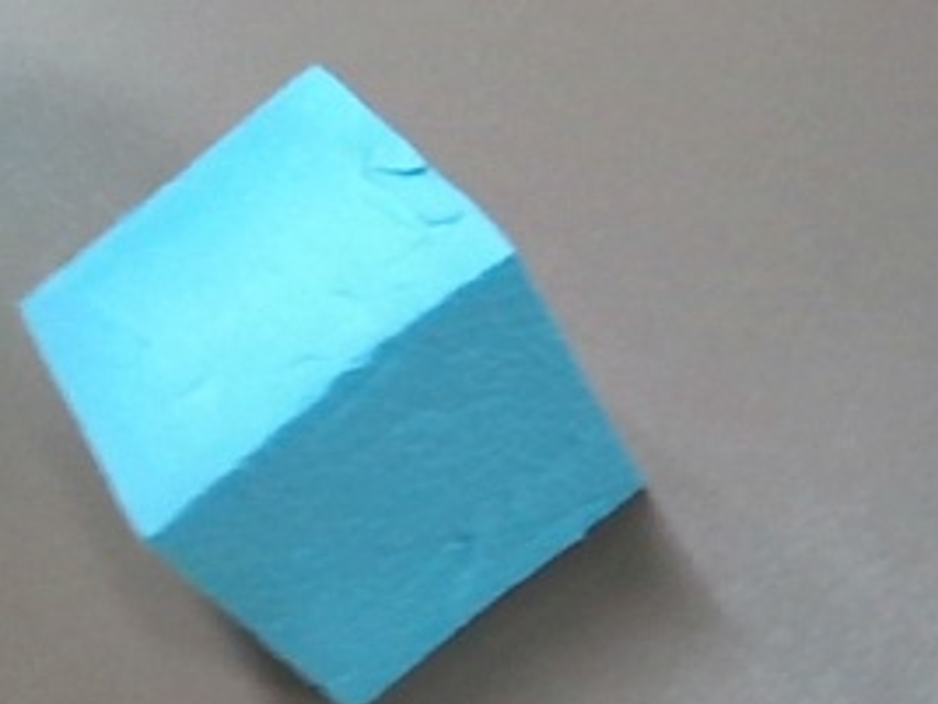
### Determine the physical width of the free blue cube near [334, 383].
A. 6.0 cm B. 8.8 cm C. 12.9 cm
A

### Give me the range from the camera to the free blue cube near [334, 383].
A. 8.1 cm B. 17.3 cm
B

